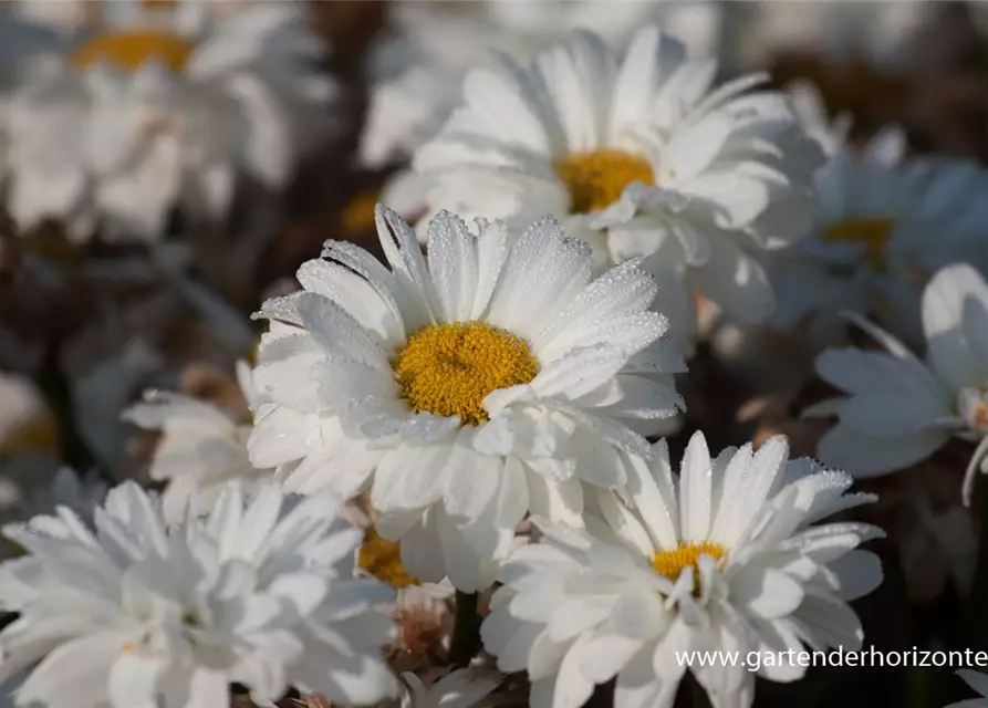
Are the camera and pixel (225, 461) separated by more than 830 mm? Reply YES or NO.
NO
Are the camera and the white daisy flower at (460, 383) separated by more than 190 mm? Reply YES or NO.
YES
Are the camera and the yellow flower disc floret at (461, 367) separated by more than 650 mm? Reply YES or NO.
NO
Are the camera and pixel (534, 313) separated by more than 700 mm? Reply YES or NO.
NO
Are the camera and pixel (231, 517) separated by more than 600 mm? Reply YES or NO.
NO
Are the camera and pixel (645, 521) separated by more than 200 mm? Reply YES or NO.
YES
